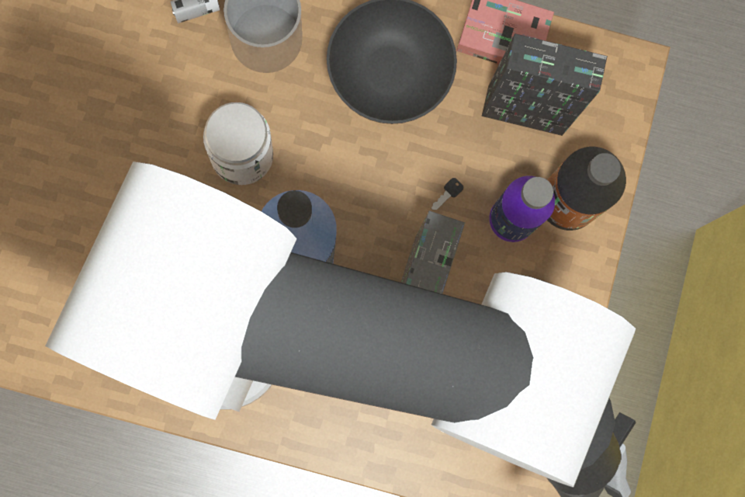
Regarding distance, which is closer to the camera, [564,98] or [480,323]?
[480,323]

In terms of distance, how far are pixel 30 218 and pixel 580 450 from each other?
797 millimetres

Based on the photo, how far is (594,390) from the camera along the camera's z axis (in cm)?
71.4

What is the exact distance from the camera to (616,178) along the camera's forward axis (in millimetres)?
1204

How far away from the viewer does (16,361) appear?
4.247 ft

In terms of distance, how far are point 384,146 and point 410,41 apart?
4.90 inches

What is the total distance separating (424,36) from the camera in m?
1.353

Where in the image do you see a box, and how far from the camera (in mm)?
(500, 26), 1347 mm

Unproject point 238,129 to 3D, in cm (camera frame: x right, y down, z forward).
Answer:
(-13.8, -12.3, 123.4)

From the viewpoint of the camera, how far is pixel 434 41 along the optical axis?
1347 millimetres

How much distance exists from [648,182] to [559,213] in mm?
1010

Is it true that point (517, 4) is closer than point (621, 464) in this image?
No

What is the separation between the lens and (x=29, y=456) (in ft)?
6.946

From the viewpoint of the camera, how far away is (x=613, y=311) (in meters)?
2.203

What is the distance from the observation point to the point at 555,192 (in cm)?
125.8

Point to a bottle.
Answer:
[586, 187]

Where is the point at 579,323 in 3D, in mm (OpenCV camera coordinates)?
(122, 44, 709)

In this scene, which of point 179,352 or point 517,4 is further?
point 517,4

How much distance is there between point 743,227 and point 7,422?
1.309 metres
